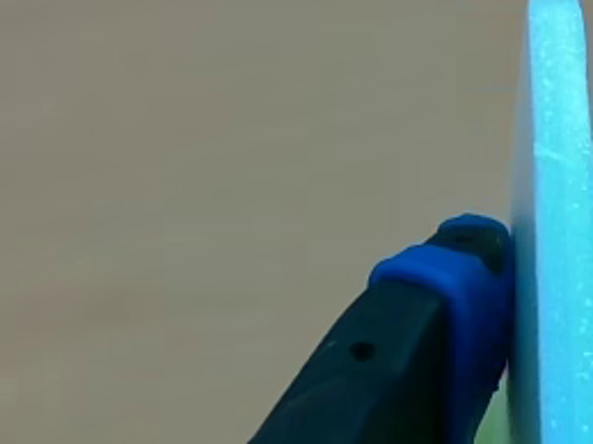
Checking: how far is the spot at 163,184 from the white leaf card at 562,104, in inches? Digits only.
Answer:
8.4
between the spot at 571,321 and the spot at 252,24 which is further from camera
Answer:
spot at 252,24
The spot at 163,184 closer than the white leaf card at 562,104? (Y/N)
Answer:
N.
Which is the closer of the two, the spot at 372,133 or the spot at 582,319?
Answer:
spot at 582,319
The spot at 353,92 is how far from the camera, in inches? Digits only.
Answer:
12.6
